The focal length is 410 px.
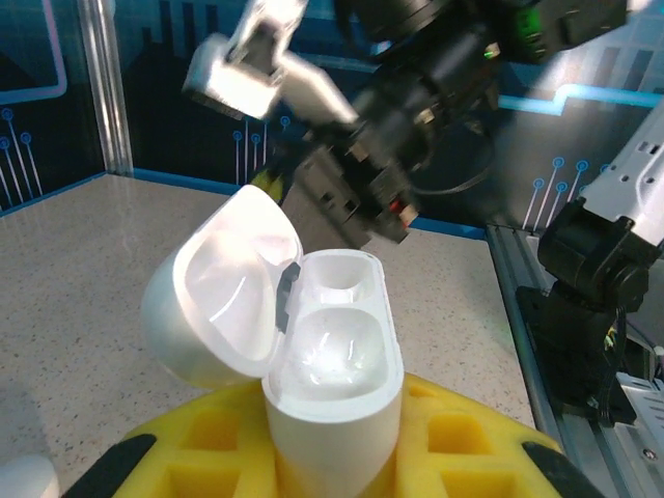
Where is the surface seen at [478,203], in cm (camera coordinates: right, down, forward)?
(25.6, -7.7, 70.2)

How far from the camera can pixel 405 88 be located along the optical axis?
0.711 feet

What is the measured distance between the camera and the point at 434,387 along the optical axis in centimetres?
7.8

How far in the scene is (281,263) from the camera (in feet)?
0.271

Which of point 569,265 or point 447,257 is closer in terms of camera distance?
point 569,265

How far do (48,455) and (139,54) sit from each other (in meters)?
0.681

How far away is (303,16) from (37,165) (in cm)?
49.8

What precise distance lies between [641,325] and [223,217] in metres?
0.583

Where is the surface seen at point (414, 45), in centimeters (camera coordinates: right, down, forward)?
(4.7, -11.5, 22.7)

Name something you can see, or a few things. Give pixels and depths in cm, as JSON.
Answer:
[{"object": "charging case", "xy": [334, 358], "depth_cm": 6.3}]

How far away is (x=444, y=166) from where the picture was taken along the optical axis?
0.687 meters

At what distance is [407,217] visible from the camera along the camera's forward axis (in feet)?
0.692

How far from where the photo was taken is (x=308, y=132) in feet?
0.709

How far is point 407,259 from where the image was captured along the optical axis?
0.573 meters

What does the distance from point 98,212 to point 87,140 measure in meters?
0.223

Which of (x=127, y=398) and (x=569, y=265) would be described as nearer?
(x=127, y=398)

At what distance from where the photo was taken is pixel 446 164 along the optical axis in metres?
0.685
